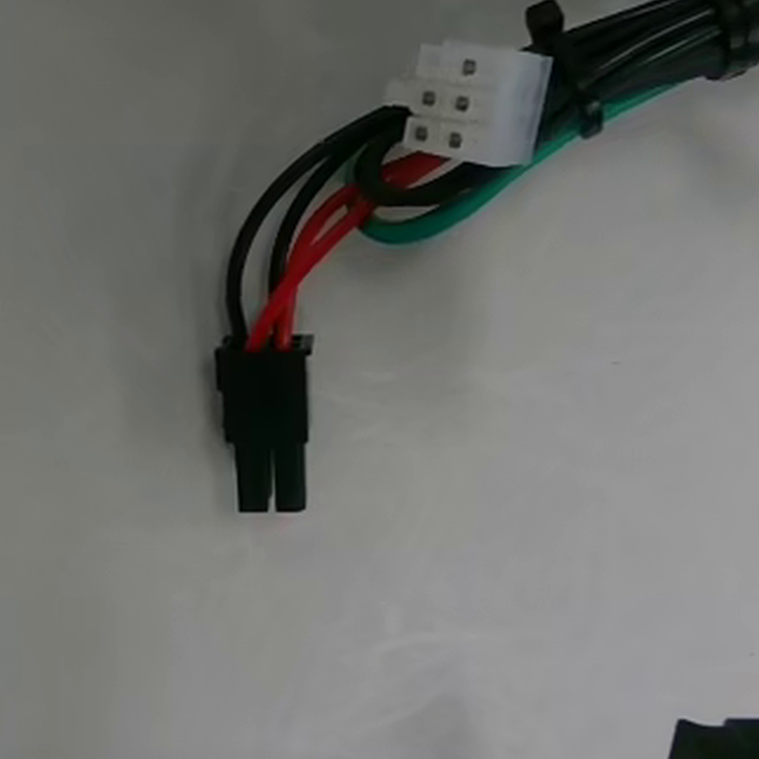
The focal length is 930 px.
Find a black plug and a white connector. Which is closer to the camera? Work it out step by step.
Black plug: pixel (266, 414), depth ≈ 13.7 cm
White connector: pixel (454, 99), depth ≈ 10.8 cm
Compare the depths: 10.8 < 13.7
Closer to the camera: white connector
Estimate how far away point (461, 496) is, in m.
0.156
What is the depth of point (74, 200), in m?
0.140
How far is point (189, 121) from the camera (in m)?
0.140
